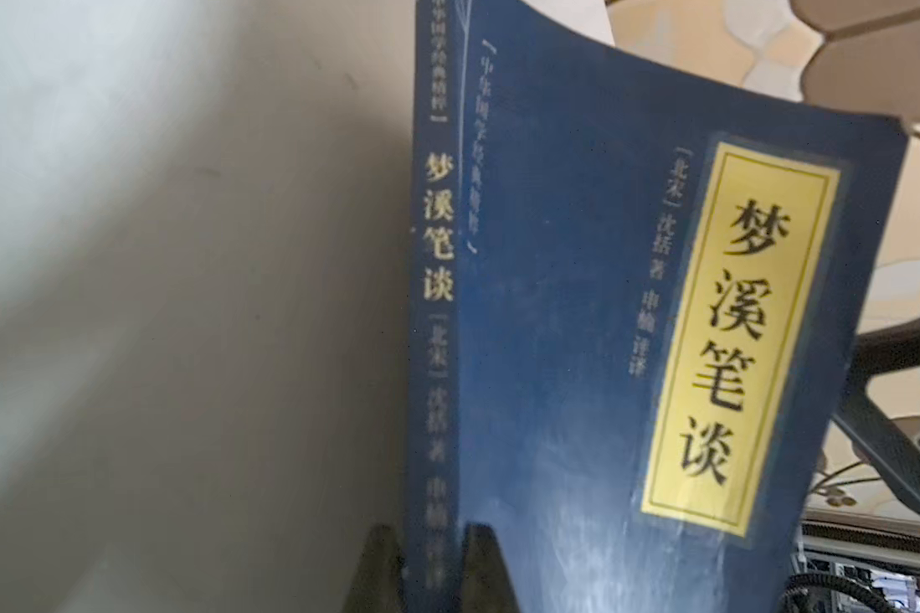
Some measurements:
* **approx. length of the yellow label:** 0.09 meters.
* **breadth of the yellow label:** 0.03 meters.
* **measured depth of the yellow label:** 0.15 meters.
